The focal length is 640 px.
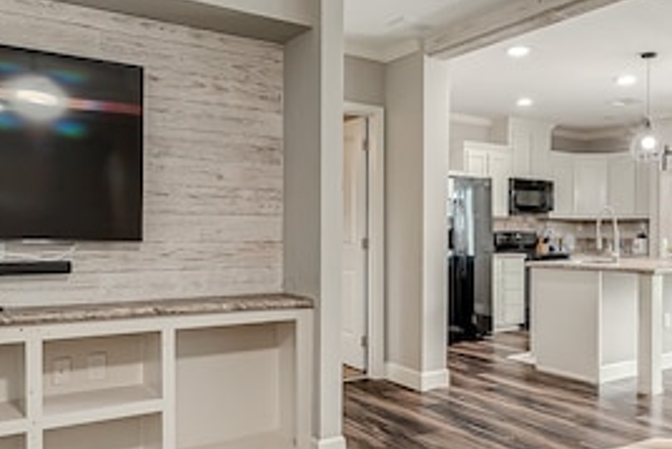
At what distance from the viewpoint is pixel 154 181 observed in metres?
3.43

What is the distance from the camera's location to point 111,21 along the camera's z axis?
336cm

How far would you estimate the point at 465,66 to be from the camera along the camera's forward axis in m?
5.44

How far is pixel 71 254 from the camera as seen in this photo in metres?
3.25

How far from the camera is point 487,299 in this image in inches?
272

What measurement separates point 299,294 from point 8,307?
1.31m

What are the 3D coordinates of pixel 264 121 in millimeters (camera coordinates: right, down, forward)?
(-361, -566, 3693)

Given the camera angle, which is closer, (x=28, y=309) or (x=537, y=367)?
(x=28, y=309)

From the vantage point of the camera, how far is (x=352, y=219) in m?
5.48

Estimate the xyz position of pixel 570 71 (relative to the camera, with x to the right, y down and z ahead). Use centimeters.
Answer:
(210, -134, 546)

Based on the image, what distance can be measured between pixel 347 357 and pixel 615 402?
7.90 ft

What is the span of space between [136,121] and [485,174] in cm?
489

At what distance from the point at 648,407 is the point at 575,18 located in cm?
262

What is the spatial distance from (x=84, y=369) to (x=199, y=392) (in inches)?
22.4

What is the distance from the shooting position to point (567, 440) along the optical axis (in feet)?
11.3

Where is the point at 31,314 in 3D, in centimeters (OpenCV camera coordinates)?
(-123, 38, 286)

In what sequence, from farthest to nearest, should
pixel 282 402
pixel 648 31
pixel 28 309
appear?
pixel 648 31 > pixel 282 402 > pixel 28 309

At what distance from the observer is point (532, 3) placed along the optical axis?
393 centimetres

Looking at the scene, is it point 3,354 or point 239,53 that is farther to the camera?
point 239,53

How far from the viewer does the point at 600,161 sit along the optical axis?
319 inches

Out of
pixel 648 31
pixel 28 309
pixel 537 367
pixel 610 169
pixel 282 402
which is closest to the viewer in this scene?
pixel 28 309

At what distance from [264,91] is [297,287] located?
1107 millimetres

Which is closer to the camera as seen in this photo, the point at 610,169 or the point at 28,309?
the point at 28,309
